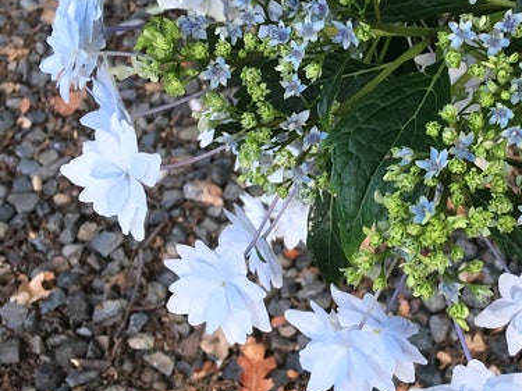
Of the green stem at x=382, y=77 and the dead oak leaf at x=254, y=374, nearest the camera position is the green stem.
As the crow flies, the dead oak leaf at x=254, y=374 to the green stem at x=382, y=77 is 300 millimetres.
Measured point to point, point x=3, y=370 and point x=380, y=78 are 357 millimetres apart.
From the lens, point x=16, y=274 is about 781 millimetres away.
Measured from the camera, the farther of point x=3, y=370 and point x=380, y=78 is point x=3, y=370.
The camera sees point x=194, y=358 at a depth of 744 millimetres.
